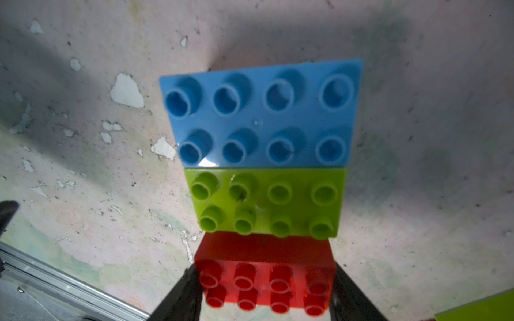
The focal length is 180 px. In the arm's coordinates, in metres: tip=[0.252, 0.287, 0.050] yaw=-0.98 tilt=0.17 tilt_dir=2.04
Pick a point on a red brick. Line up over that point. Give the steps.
Red brick: at (266, 281)
Where the gripper would land: (260, 268)
Offset right in the picture ~ 0.004 m
Offset up in the picture ~ 0.007 m (measured in the arm's xy plane; from this camera angle, the point appears below the landing spot)
Picture right, in the arm's axes = (cos(yaw), sin(yaw)) = (cos(-0.98), sin(-0.98)) = (0.557, -0.830)
Picture up, in the arm's axes = (-sin(yaw), cos(yaw)) = (0.830, 0.557)
Move = offset right * picture right + offset up * picture up = 0.004 * (0.557, -0.830) + 0.007 * (0.830, 0.557) = (0.008, 0.001) m
Target = tip + move = (0.252, 0.287) + (0.008, 0.001) = (0.260, 0.288) m
Length of the move = sqrt(0.008**2 + 0.001**2) = 0.008 m
Lined up before moving (within 0.02 m)? 0.008 < 0.02, so yes
